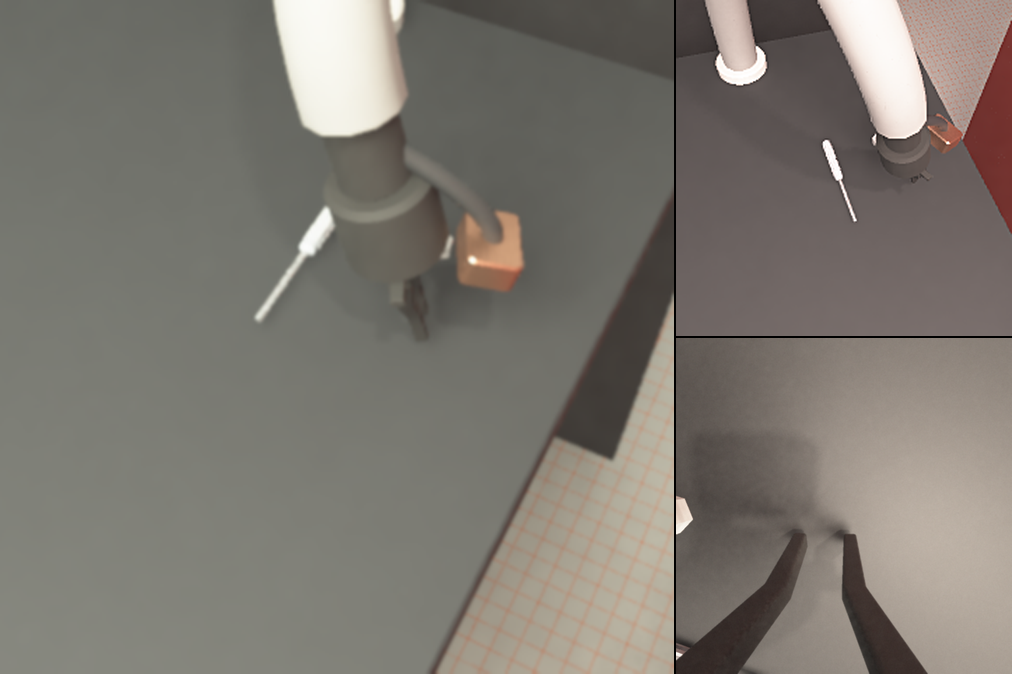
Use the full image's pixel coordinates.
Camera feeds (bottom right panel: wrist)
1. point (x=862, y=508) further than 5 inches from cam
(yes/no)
no
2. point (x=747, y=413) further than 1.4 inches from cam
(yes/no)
yes
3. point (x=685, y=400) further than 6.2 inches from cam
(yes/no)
no
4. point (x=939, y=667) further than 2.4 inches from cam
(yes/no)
yes
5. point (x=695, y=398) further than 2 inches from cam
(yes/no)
yes
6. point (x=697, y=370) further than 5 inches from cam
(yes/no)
no
